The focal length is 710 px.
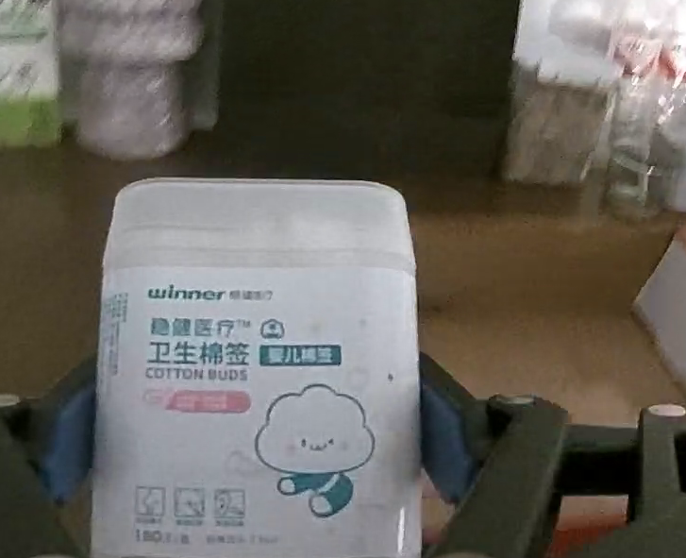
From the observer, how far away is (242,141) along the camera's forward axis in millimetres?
610

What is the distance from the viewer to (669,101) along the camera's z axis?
26.65 inches

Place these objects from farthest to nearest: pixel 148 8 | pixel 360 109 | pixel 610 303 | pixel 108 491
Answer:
pixel 360 109 → pixel 148 8 → pixel 610 303 → pixel 108 491

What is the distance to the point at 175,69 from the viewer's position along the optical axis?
59.7 cm

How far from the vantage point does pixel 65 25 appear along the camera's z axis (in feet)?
1.805

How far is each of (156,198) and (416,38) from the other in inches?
19.18

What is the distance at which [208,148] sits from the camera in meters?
0.639

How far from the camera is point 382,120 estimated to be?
1.997ft

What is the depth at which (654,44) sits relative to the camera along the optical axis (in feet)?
2.158

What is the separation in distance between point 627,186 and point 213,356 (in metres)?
0.608

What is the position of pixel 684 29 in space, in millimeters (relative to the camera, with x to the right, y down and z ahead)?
(377, -254, 664)

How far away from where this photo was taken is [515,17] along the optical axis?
561 mm

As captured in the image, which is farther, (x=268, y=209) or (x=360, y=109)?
(x=360, y=109)

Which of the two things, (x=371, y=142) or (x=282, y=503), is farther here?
(x=371, y=142)

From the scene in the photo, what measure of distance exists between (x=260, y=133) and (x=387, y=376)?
0.506 meters

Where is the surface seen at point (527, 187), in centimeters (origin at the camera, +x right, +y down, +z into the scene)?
(17.8, -8.5, 66.0)

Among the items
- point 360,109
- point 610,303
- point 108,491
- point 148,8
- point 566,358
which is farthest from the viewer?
point 360,109

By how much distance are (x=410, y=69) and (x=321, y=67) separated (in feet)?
0.254

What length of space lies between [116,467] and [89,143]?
0.560 meters

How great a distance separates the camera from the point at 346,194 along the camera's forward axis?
0.138 m

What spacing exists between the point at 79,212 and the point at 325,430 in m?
0.455

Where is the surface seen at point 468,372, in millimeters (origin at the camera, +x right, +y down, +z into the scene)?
(77, 57, 423)

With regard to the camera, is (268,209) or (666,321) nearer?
(268,209)
